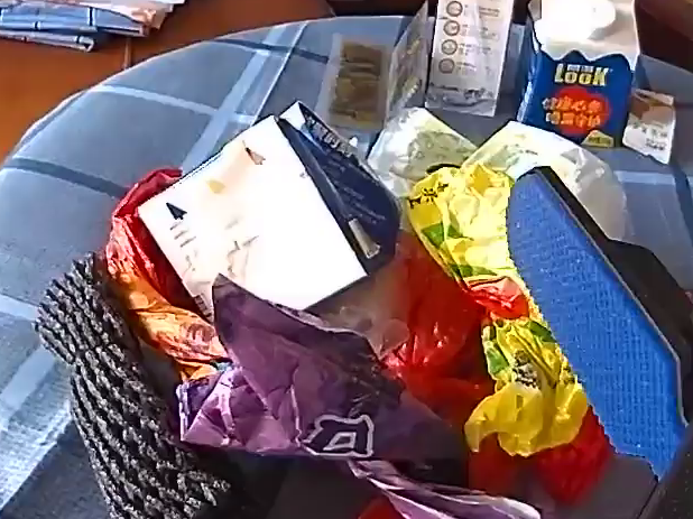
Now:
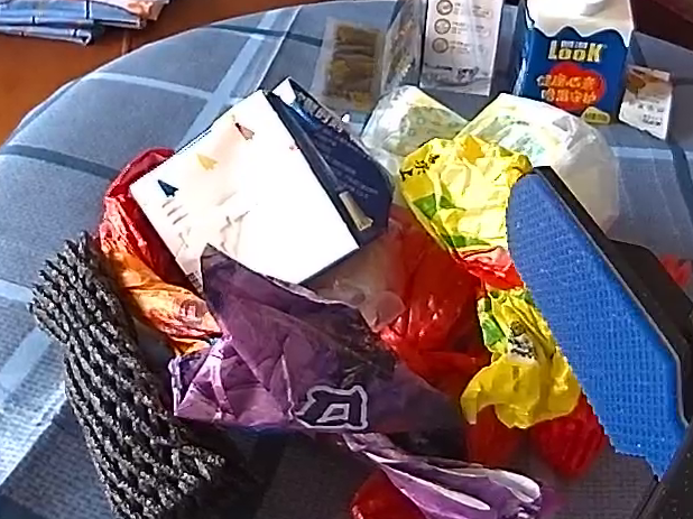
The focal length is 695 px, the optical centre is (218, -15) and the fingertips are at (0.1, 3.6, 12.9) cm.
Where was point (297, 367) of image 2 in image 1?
[306, 396]
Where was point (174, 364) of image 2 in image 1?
[182, 390]
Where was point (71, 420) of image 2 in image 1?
[76, 441]
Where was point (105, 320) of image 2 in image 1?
[112, 342]
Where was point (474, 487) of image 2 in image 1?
[476, 513]
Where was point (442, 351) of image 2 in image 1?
[446, 377]
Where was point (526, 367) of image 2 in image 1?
[530, 397]
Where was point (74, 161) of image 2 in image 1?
[79, 176]
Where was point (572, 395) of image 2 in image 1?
[574, 423]
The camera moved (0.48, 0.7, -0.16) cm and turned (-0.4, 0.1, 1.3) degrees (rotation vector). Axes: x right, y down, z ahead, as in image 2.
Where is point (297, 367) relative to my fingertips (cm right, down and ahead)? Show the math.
Match in image 1: (306, 396)
Lens distortion: too large to triangulate
Estimated depth ≈ 16.8 cm
Right of the camera ≈ 2.2 cm
Down from the camera ≈ 10.4 cm
From the fingertips = (right, down, depth) - fingertips = (2.2, 10.4, 16.8) - (0.1, 3.6, 12.9) = (2.1, 6.8, 3.9) cm
If I closed now, would that point be between the fingertips? no
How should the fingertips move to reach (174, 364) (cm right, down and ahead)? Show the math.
Match in image 1: (182, 390)
Lens distortion: too large to triangulate
Estimated depth ≈ 18.8 cm
Right of the camera ≈ -1.3 cm
Down from the camera ≈ 11.5 cm
From the fingertips = (right, down, depth) - fingertips = (-1.3, 11.5, 18.8) - (0.1, 3.6, 12.9) = (-1.4, 7.9, 5.9) cm
If I closed now, would that point be between the fingertips? no
